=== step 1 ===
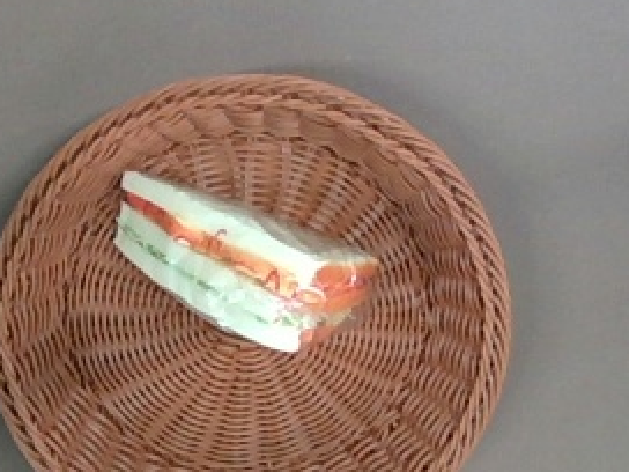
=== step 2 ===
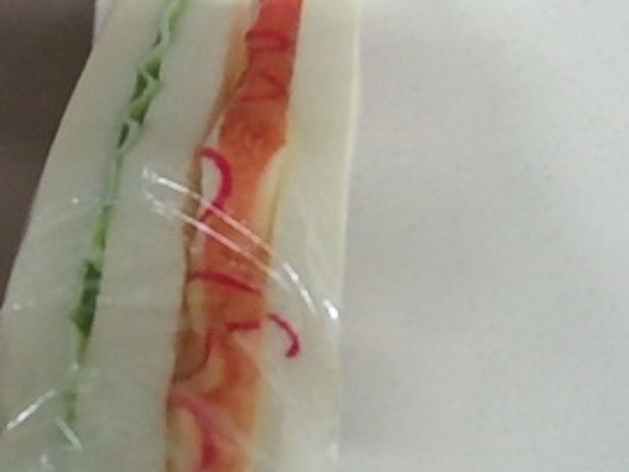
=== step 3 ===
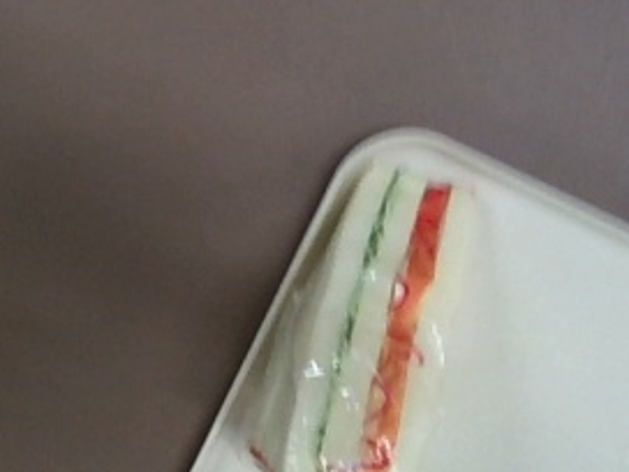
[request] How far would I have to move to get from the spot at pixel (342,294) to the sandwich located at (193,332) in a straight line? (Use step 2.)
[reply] about 4.1 in
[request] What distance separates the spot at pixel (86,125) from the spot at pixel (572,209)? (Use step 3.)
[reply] about 8.4 in
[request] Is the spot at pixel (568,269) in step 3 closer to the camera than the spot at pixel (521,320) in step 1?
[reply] yes
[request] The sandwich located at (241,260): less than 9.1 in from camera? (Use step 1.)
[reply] no
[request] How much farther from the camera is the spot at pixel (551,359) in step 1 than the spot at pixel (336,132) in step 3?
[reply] 7.6 in
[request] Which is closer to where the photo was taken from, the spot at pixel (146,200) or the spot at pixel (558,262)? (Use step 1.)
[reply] the spot at pixel (146,200)
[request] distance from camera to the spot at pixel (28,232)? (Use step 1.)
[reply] about 18.6 in
